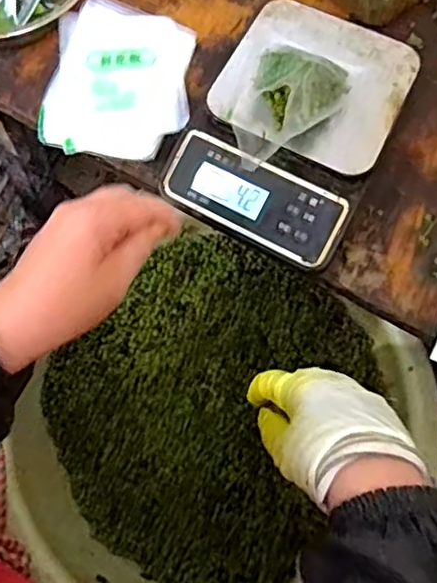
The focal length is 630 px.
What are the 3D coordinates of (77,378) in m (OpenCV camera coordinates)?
(-0.140, 0.083, 0.631)

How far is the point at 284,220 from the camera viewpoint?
500 millimetres

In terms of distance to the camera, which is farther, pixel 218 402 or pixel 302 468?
pixel 218 402

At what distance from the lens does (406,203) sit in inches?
20.90

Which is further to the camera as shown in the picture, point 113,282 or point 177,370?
point 177,370

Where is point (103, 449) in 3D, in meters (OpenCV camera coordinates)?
(-0.113, 0.150, 0.634)

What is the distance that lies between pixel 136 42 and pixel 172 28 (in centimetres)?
4.0

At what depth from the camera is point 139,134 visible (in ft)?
1.743

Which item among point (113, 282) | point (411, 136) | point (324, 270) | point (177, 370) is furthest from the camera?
point (177, 370)

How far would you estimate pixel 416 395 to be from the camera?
576 mm

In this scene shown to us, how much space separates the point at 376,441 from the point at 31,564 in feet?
0.967

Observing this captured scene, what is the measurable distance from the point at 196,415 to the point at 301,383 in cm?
20.8

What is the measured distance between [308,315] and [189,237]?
0.463 ft

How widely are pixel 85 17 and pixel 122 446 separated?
41.1cm

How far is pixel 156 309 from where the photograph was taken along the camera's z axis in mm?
629

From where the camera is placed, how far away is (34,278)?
0.343 metres

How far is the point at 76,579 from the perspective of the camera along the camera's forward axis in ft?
1.755

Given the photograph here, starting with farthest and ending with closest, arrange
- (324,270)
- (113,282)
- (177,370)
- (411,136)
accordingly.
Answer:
(177,370), (411,136), (324,270), (113,282)

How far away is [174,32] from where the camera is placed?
0.573 meters

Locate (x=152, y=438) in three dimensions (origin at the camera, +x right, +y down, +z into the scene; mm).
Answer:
(-64, 137, 625)

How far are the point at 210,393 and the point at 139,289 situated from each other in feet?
0.398

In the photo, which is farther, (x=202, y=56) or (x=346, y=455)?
(x=202, y=56)

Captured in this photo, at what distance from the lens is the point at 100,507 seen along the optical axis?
2.079 ft
